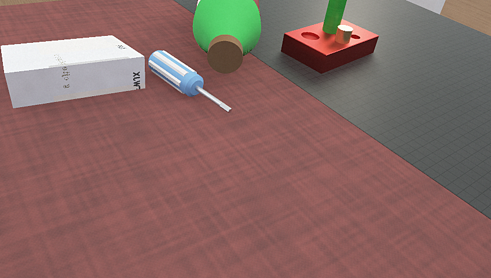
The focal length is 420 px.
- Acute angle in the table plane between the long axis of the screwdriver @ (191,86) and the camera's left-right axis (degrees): 46
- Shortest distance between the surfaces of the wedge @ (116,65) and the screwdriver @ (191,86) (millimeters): 10
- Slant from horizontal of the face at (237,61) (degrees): 90
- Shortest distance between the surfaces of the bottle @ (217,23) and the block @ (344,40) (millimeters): 29
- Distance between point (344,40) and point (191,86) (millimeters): 179
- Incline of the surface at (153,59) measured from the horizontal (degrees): 52
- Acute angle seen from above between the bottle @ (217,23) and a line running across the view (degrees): 89
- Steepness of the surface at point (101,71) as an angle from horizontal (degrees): 90
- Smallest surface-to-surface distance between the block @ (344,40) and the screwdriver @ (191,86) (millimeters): 123
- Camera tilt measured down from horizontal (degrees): 37
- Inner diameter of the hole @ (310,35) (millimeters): 20
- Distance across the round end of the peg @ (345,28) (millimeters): 16
